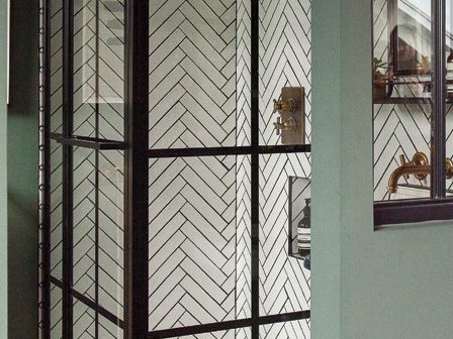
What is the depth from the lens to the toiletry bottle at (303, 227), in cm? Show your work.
Opposite edges: (305, 200), (305, 256)
True span across the view ≈ 20.9 cm
Apparent span = 256 - 200 = 56 px
Focal length ≈ 890 px
Depth = focal length · true span / apparent span = 890 · 20.9 / 56 = 332.2 cm
